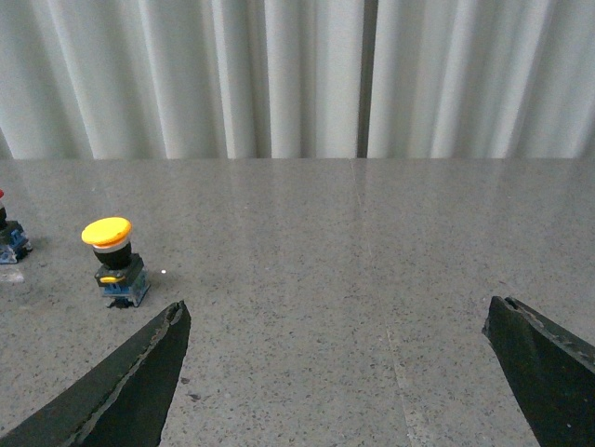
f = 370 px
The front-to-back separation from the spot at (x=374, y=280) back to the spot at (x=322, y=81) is 0.264 metres.
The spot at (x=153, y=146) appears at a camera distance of 0.690 metres.
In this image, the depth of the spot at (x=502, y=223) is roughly 0.448 metres.
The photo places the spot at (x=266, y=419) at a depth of 0.235 metres.
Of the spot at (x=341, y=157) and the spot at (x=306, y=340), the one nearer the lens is the spot at (x=306, y=340).
